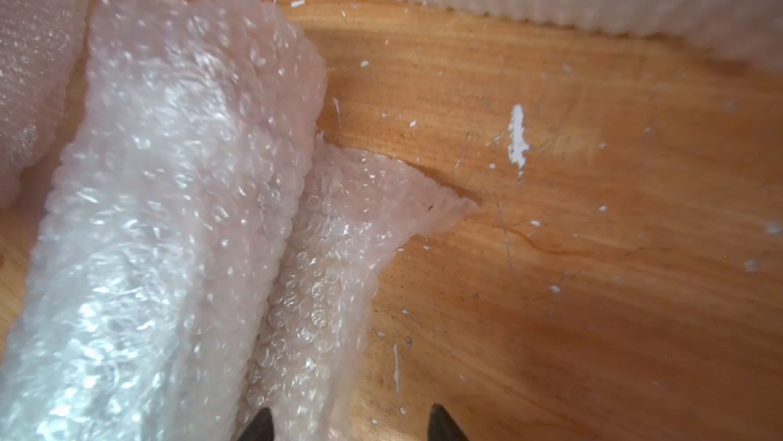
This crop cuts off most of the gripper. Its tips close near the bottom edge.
The bubble-wrap sheet at [107, 421] on the left side of the tool? Write 1 for yes and 0 for no. 1
